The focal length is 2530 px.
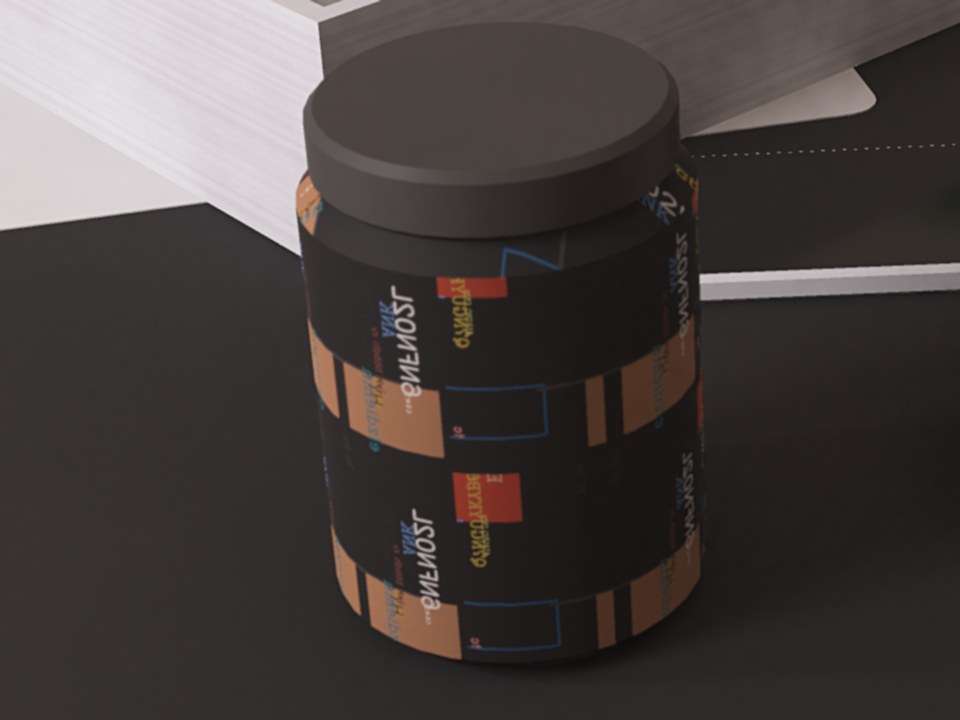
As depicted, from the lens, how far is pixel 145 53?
2.382ft

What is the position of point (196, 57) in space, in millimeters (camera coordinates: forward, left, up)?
(702, 79, 84)

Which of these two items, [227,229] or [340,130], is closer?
[340,130]

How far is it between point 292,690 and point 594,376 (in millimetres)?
97

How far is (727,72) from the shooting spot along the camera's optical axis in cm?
74.6

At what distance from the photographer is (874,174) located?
699 millimetres

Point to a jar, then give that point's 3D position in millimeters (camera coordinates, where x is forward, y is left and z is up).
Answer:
(506,339), at (483, -5, 4)

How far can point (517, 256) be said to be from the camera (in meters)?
0.48

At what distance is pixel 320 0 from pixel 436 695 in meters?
0.38

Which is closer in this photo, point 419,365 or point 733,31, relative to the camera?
point 419,365

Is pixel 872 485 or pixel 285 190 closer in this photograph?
pixel 872 485

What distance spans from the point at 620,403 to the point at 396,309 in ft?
0.16

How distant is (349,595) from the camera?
1.777 ft

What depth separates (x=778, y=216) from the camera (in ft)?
2.23

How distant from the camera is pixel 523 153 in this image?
47.5 centimetres

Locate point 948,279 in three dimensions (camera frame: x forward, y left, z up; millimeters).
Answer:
(652, -121, 21)

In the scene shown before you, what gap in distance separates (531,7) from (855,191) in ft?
0.33

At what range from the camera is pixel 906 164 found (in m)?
0.70
